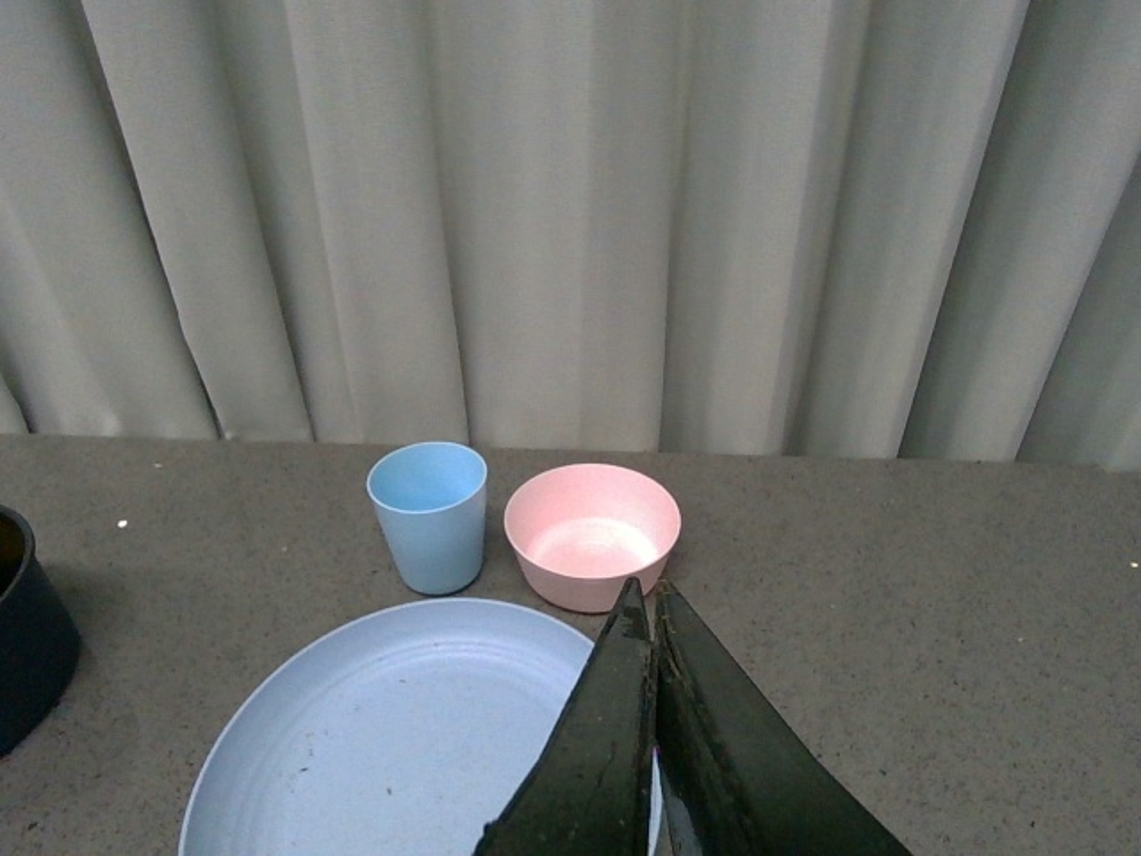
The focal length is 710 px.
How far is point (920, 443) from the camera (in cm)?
65.2
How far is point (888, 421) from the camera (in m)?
0.613
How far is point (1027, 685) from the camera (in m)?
0.421
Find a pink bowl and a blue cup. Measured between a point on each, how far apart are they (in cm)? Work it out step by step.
Pink bowl: pixel (589, 526), depth ~ 54.1 cm
Blue cup: pixel (425, 485), depth ~ 49.8 cm
Gap in the image plane ~ 12.1 cm
Depth gap = 54.1 - 49.8 = 4.3 cm
Total distance = sqrt(gap in the image plane**2 + depth gap**2) = sqrt(12.1**2 + 4.3**2) = 12.8 cm
